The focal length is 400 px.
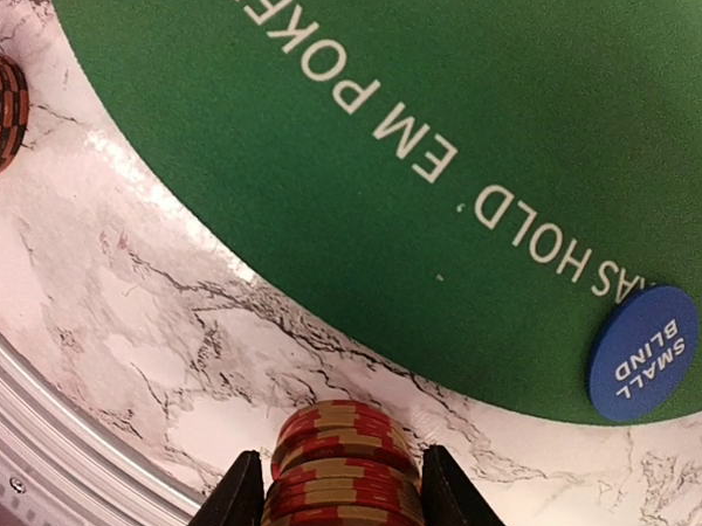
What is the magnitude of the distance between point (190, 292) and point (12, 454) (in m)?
0.139

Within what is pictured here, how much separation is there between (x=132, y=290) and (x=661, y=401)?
0.178m

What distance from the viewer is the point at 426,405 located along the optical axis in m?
0.112

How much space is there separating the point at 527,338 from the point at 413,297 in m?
0.036

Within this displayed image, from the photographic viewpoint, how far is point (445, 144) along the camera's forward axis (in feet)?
0.296

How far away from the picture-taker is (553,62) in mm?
84

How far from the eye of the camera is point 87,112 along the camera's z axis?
8.7 cm

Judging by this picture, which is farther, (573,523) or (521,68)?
(573,523)

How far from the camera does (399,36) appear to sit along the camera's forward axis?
0.272 ft

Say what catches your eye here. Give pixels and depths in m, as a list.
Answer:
- green poker mat (441, 129): 0.089 m
- marble counter (126, 305): 0.103 m

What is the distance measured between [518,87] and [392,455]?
95mm

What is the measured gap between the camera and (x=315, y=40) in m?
0.083

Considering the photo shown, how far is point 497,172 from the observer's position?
0.092 metres

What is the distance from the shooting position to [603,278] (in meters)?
0.100

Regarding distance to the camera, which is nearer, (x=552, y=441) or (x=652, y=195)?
(x=652, y=195)

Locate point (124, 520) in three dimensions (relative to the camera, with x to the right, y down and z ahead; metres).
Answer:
(-0.098, 0.113, 0.132)

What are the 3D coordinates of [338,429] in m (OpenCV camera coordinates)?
(-0.003, 0.042, 0.097)

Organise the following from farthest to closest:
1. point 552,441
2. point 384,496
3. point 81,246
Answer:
1. point 552,441
2. point 81,246
3. point 384,496
